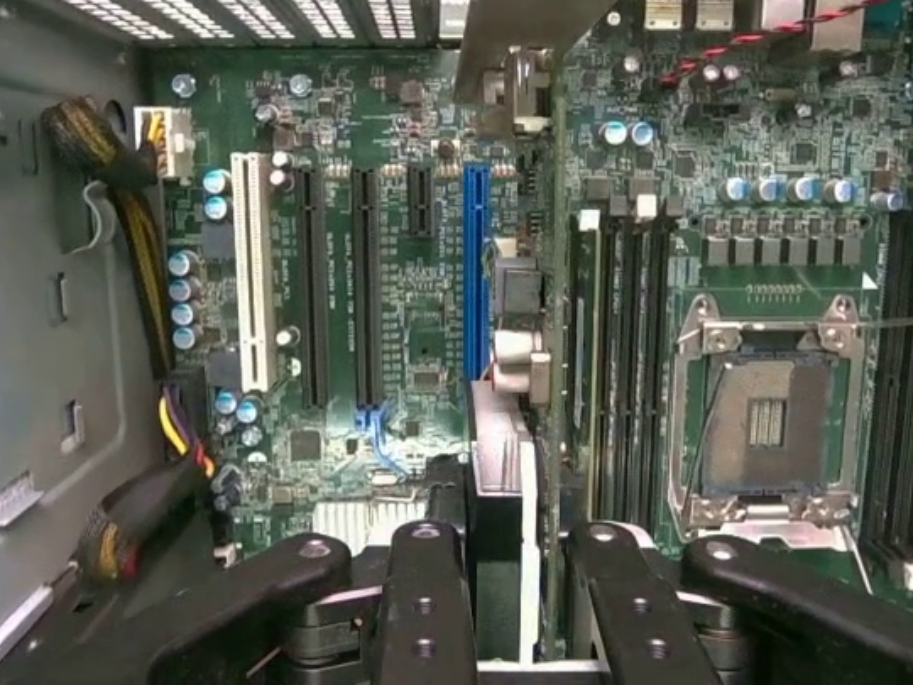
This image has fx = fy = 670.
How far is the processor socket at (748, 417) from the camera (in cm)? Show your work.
Real span ≈ 7.7 cm
Opposite edges: (670, 414), (858, 422)
Span in pixels = sqrt((858 - 670)^2 + (422 - 414)^2) = 188 px
Distance from the camera = focal length * real span / span in pixels = 670 * 7.7 / 188 = 27.4 cm
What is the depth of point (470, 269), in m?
0.247
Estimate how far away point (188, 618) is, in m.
0.084
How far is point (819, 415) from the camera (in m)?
0.263
